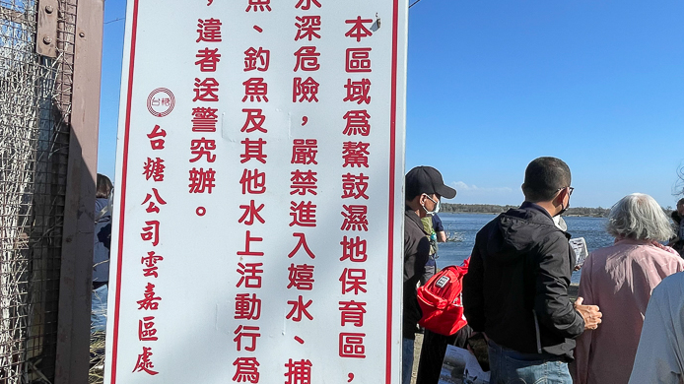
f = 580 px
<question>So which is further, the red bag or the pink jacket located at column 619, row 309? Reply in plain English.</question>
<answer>The red bag sits farther back.</answer>
